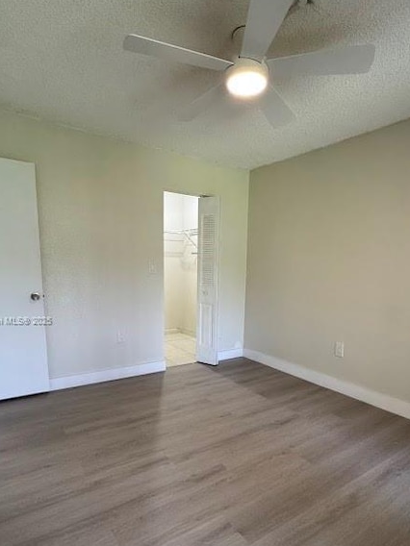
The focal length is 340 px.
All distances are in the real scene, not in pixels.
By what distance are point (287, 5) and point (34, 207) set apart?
2520mm

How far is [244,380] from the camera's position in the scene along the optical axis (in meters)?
3.51

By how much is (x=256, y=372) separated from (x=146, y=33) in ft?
10.3

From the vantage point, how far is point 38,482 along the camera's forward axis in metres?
1.85

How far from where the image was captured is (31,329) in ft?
10.2

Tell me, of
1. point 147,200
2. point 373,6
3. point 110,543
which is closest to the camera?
point 110,543

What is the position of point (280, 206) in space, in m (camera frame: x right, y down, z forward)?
(0.89, -0.73, 3.98)

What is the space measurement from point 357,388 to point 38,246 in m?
3.20

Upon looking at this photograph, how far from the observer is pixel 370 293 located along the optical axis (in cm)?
296

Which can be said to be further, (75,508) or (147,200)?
(147,200)

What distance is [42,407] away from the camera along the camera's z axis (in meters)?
2.87

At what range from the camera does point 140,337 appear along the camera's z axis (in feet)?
12.2

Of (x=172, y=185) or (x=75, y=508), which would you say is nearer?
(x=75, y=508)

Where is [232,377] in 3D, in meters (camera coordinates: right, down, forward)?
(0.31, 1.19, 3.60)

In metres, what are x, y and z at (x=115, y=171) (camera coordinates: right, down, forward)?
(-0.86, -0.96, 3.58)

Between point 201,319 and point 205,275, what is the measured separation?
564mm

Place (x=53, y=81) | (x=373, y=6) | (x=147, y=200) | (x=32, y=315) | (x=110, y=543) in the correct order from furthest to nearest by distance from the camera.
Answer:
(x=147, y=200) > (x=32, y=315) > (x=53, y=81) > (x=373, y=6) > (x=110, y=543)

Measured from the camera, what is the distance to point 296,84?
2296 millimetres

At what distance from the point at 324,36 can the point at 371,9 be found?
0.79 feet

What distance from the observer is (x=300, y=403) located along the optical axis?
289 centimetres

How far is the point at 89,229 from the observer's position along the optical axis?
346 centimetres

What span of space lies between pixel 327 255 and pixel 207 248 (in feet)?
4.76

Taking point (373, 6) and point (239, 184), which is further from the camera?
point (239, 184)
